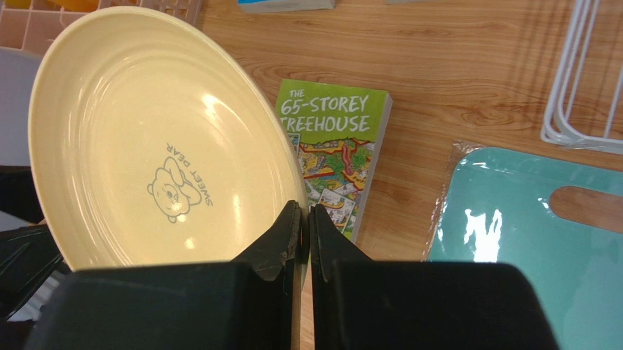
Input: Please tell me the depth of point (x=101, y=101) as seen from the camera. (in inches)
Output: 7.4
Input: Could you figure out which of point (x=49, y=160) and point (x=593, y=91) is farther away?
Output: point (x=593, y=91)
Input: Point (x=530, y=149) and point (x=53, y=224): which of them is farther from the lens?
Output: point (x=530, y=149)
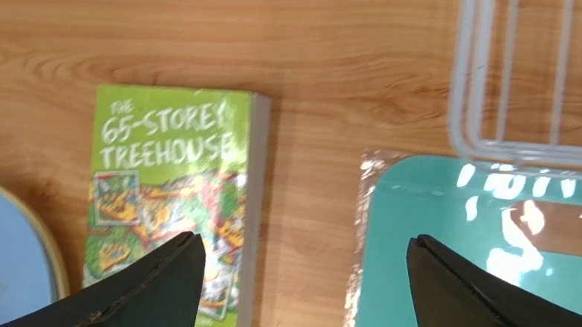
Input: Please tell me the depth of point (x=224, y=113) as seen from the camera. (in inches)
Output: 12.7
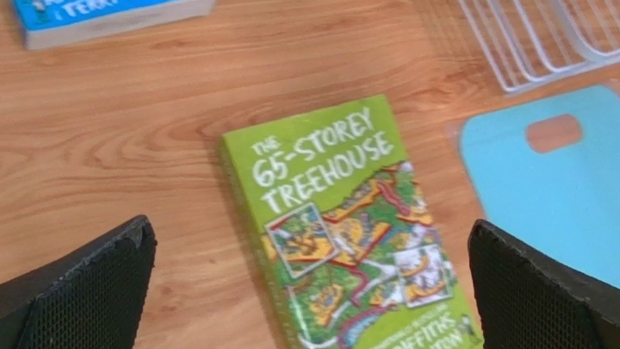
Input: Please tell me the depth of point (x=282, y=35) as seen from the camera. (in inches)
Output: 17.2
